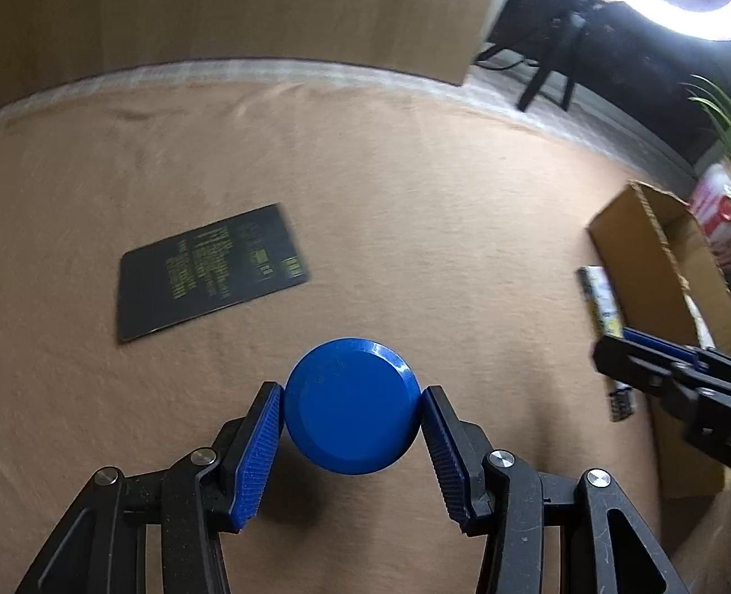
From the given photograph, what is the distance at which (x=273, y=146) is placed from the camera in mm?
208

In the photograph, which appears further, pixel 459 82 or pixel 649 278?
pixel 459 82

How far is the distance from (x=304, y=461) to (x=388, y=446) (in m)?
0.047

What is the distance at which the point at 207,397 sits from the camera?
136 mm

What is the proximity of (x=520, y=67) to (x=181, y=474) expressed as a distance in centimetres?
60.7

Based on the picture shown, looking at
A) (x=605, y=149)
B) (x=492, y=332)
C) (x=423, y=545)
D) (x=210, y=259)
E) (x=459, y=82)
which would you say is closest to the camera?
(x=423, y=545)

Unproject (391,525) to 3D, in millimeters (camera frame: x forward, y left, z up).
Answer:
(130, -12, -103)

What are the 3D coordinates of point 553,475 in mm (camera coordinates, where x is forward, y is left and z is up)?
(72, -50, -47)

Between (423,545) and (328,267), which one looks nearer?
(423,545)

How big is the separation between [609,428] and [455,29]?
1.242 ft

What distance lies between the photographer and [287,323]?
6.31 inches

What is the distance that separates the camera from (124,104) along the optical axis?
0.656 feet

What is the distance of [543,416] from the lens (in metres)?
0.171

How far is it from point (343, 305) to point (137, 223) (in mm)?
128

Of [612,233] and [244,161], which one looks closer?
[244,161]

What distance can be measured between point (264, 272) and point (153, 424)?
0.092 meters

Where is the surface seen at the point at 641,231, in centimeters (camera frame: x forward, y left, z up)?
(20.0, -21.5, 5.1)

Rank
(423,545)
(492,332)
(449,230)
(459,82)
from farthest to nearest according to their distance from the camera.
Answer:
(459,82), (449,230), (492,332), (423,545)

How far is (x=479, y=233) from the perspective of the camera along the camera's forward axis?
217 mm

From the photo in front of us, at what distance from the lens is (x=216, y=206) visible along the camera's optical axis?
17.8 centimetres

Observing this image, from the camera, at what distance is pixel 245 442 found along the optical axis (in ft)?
0.273

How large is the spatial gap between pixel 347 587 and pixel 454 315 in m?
0.150

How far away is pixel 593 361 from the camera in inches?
5.54
